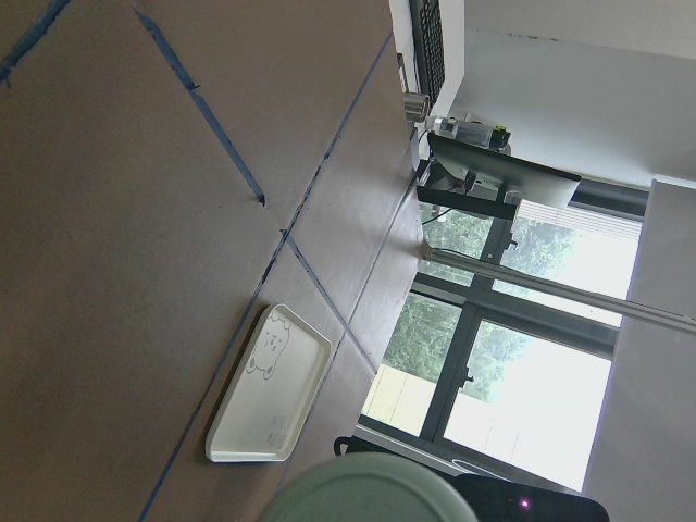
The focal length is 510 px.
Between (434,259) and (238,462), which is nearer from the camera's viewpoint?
(238,462)

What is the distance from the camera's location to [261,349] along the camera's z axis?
2.330ft

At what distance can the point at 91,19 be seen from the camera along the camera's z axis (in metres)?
0.342

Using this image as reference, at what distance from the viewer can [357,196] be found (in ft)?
2.906

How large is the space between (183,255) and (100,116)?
0.164 m

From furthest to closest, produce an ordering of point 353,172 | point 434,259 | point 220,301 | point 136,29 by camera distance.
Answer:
point 434,259 > point 353,172 > point 220,301 > point 136,29

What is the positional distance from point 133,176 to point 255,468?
21.99 inches

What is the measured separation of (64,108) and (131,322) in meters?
0.197

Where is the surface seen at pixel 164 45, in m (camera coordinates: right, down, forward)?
(-0.148, -0.176, 0.406)

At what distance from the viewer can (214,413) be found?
0.640 metres

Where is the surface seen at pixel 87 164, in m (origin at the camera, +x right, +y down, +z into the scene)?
(-0.192, -0.073, 0.371)

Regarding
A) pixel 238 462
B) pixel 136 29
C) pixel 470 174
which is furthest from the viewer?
pixel 470 174

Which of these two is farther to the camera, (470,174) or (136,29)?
(470,174)

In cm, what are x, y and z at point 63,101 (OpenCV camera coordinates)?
(-19.2, -10.9, 34.0)

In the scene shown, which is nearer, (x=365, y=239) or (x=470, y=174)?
(x=365, y=239)

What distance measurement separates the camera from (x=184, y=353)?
54.7 cm

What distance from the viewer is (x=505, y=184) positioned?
1.205m

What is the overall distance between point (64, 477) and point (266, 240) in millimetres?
330

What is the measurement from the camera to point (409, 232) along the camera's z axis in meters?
1.288

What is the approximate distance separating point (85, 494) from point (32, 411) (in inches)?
4.99

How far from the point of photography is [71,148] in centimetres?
35.6

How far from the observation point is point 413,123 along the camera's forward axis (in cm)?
107.5

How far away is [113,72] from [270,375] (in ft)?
1.643
